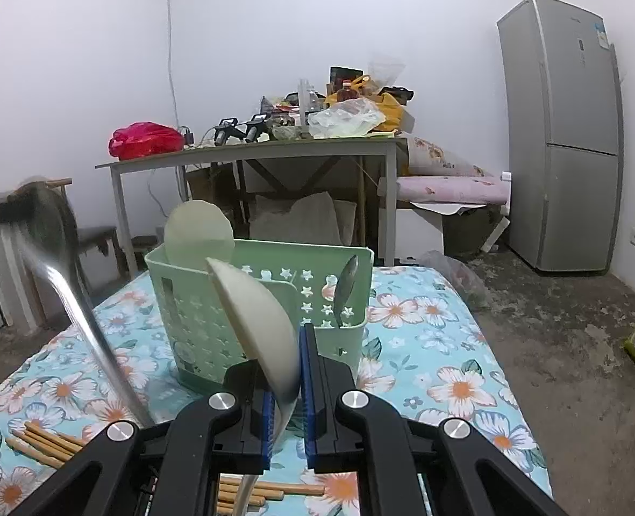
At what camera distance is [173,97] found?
2261mm

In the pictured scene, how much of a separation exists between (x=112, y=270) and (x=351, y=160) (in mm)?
1621

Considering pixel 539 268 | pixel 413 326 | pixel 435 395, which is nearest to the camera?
pixel 435 395

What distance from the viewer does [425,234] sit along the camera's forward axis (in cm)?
177.0

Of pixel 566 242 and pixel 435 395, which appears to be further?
pixel 566 242

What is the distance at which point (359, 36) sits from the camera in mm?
1894

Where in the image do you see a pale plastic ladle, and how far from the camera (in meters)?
[259, 325], 0.085 meters

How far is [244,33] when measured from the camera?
200.9cm

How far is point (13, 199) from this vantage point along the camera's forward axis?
133mm

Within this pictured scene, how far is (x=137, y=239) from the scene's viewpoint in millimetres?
1859

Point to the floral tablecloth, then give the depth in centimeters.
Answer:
(450, 386), 27.9 centimeters

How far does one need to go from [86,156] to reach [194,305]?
1.875 meters

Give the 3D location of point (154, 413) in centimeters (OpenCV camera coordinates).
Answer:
(-14.4, 14.1, 24.9)

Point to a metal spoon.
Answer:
(345, 286)

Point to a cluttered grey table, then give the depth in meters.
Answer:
(257,152), 1.020 meters

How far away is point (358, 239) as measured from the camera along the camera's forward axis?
1.731 meters

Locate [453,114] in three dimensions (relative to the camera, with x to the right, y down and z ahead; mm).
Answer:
(932, -953, 1944)

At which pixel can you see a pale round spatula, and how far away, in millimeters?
[196, 234], 261 millimeters

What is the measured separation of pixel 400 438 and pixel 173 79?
9.389ft

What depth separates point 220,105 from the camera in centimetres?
222.2

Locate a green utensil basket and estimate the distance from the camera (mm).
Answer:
(203, 321), 247 mm

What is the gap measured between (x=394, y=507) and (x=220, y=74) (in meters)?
2.645

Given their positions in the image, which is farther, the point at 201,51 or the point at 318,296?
the point at 201,51
